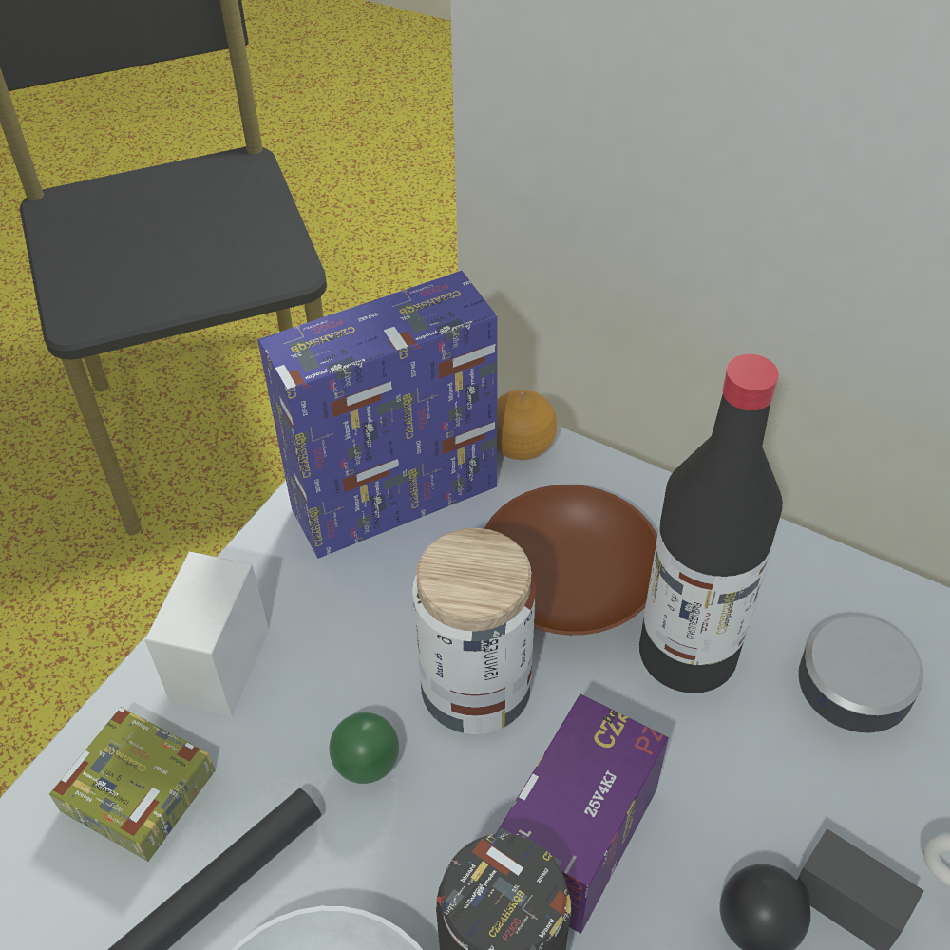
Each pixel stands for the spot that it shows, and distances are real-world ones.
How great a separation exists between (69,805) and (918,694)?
0.602m

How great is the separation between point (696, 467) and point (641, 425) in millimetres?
476

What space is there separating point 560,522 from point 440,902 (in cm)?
38.2

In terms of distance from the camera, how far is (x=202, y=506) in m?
2.191

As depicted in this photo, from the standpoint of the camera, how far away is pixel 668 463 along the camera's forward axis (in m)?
1.251

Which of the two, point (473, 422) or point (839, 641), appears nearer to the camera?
point (839, 641)

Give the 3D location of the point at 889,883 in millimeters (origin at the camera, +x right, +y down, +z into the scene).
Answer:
(264, 260, 767)

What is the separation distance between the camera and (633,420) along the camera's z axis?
1.235 m

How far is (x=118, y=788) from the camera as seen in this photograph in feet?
2.725

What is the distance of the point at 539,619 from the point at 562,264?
14.65 inches

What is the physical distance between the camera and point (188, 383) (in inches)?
94.37

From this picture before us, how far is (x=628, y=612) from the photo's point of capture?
36.63 inches

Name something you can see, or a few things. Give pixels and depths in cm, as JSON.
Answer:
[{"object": "box", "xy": [133, 783], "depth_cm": 83.3}, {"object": "block", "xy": [858, 891], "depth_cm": 76.4}]

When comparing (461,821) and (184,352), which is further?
(184,352)

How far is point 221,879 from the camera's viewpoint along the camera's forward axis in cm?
79.2

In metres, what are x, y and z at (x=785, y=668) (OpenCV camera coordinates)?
(0.237, 0.147, 0.919)

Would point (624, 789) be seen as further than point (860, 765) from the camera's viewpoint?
No

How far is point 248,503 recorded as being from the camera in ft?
7.199
